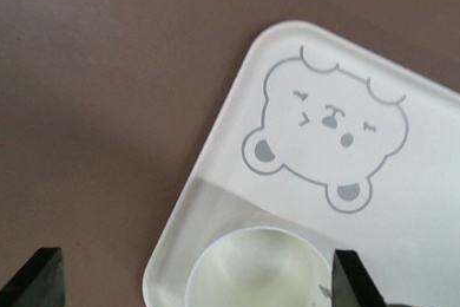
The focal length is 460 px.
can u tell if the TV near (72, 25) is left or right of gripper Not visible.
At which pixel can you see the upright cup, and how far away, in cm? (261, 298), 30.3 centimetres
